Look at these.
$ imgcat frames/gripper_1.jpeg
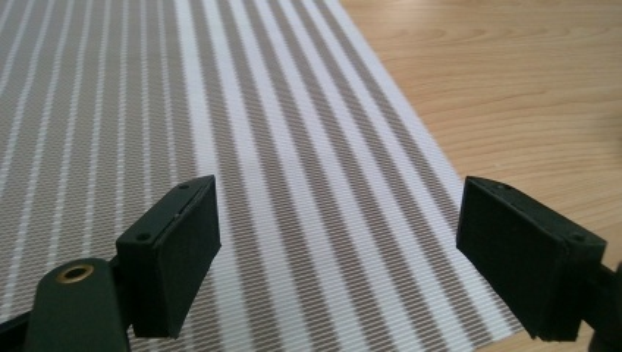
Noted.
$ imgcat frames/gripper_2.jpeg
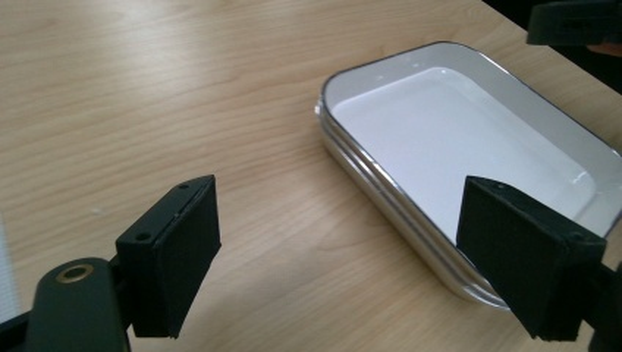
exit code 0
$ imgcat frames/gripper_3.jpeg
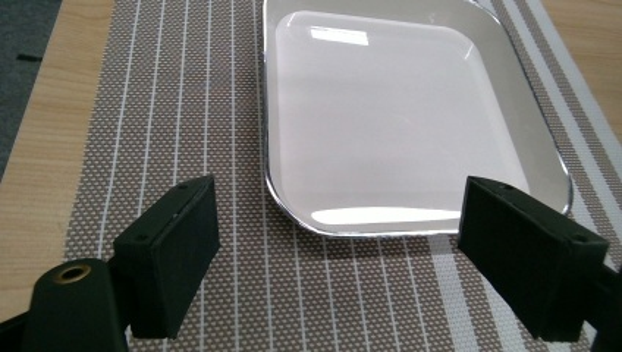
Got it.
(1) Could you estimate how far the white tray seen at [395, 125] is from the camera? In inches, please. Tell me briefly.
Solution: That's 6.9 inches.
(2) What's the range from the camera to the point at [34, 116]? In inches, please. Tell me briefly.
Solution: It's 5.5 inches away.
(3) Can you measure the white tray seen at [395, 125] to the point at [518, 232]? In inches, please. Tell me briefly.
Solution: The distance is about 4.3 inches.
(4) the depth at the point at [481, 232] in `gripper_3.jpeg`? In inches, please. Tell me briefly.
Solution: Close to 3.3 inches.
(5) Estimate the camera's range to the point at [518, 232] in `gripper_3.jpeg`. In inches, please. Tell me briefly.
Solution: Maybe 2.8 inches.
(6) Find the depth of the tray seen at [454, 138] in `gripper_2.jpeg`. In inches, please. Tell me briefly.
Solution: 8.5 inches from the camera.
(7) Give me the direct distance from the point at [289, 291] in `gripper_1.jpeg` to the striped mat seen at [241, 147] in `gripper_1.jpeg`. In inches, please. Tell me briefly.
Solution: roughly 3.4 inches
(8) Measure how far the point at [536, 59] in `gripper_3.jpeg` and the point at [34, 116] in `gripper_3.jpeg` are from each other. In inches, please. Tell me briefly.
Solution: My estimate is 11.7 inches.
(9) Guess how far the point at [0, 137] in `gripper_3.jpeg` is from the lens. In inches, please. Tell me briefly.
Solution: Roughly 30.4 inches.
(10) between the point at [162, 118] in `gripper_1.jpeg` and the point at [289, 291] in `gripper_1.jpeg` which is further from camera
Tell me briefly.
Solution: Looks like the point at [162, 118] in `gripper_1.jpeg`.
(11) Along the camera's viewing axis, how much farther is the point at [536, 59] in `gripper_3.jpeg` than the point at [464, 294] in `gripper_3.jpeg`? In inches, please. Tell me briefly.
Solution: 3.1 inches, approximately.
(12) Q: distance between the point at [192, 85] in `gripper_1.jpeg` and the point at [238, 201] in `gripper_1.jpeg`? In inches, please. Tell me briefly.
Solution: My estimate is 3.7 inches.
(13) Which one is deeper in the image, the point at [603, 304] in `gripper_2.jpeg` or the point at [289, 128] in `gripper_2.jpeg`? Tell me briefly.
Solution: The point at [289, 128] in `gripper_2.jpeg` is further.
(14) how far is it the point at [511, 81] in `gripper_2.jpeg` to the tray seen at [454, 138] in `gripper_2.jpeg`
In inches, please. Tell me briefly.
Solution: About 2.5 inches apart.
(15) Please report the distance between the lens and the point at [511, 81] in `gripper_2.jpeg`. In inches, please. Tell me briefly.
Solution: It's 8.9 inches away.
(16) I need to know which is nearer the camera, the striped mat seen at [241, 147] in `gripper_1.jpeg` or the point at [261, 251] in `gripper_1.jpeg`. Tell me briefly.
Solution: The point at [261, 251] in `gripper_1.jpeg` is closer to the camera.
